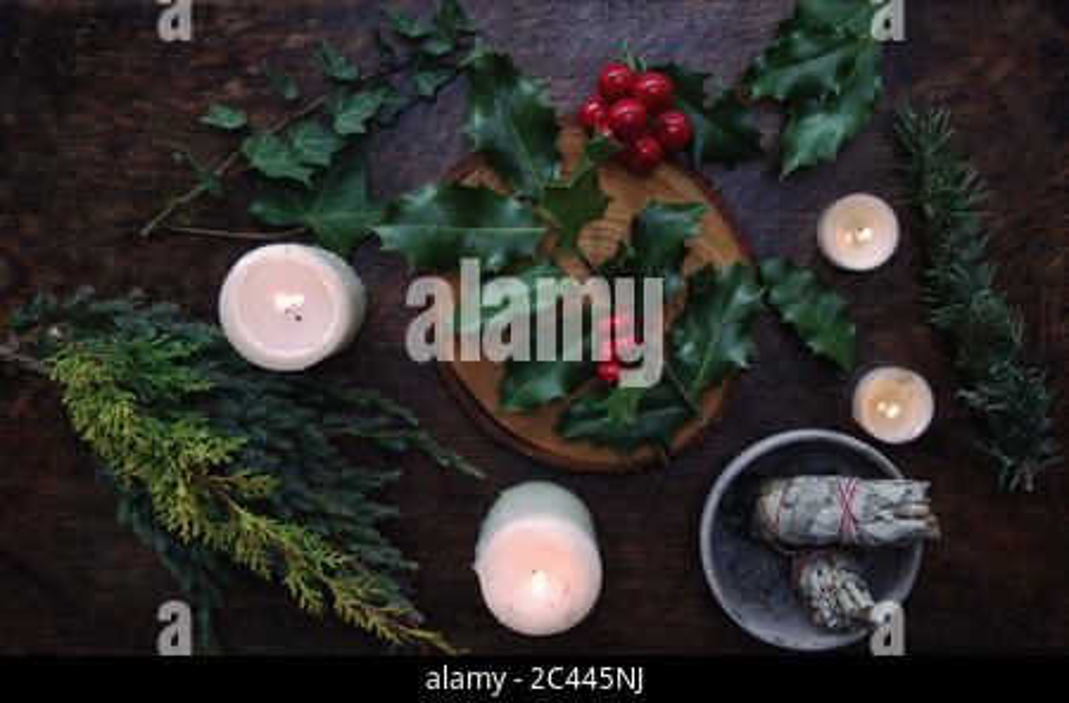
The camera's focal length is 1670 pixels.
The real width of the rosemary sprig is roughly 3.7 centimeters.
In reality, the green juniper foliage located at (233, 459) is 11.2 centimeters wide.
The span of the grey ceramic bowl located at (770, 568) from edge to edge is 10.8 centimeters.
